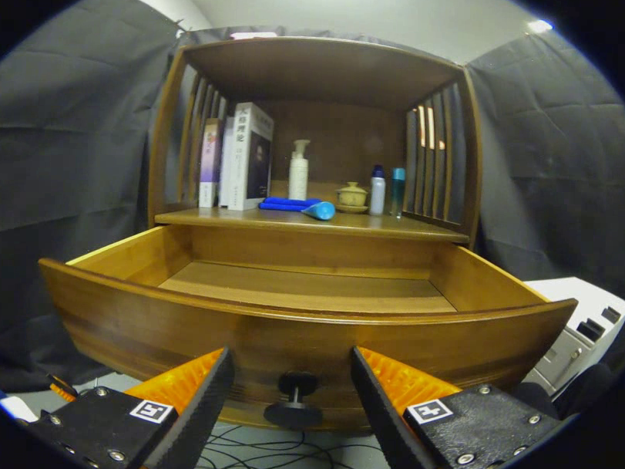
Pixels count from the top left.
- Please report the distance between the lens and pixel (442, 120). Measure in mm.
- It's roughly 455 millimeters from the lens.
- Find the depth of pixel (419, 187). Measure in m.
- Somewhere near 0.587 meters.
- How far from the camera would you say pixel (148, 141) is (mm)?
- 804 millimeters from the camera.
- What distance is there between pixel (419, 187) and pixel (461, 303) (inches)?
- Straight line: 14.4 inches.
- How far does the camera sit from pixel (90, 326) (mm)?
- The depth is 136 millimeters.
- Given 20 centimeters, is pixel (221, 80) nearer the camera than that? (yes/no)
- No
